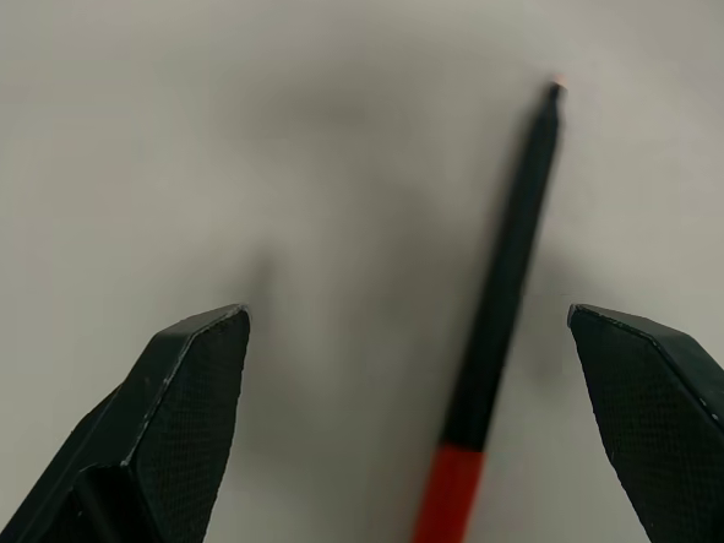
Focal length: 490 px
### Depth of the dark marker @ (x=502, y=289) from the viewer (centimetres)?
Roughly 12.0 cm

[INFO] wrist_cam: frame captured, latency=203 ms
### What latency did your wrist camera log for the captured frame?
203 ms

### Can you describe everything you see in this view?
I'm looking at a plain, pale grey surface with a long, slim, pen-like object on it, mostly black with a red section at the near end. My two dark gripper fingers reach in from the lower left and lower right, with the object lying between them.

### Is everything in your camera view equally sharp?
No, the gripper fingers look fairly crisp, while the surface and the item on it are soft and blurry.

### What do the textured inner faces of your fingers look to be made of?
Probably rubber or plastic

